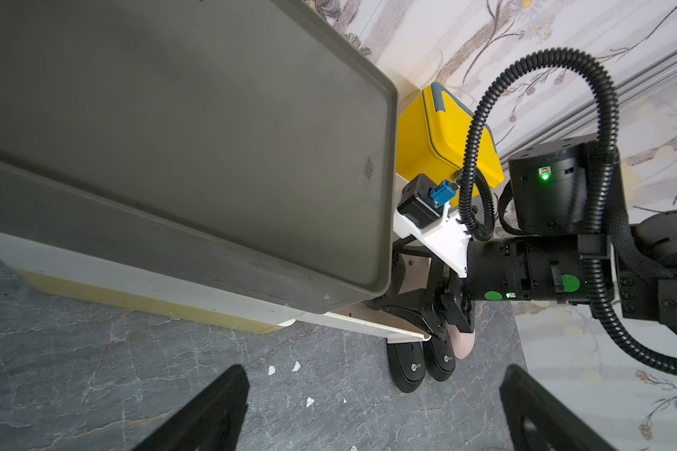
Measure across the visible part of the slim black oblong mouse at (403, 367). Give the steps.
True span ≈ 5.8 cm
Edge pixels: (389, 368), (425, 366)
Span in pixels = √((425 − 389)² + (368 − 366)²) = 36 px
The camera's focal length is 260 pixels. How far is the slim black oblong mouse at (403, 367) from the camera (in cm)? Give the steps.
Depth = focal length × true span / span in pixels = 260 × 5.8 / 36 = 41.9 cm
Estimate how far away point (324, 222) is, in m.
0.153
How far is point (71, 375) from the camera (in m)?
0.206
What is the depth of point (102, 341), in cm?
22.2
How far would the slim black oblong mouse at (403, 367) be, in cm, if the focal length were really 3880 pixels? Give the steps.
Depth = focal length × true span / span in pixels = 3880 × 5.8 / 36 = 625.1 cm
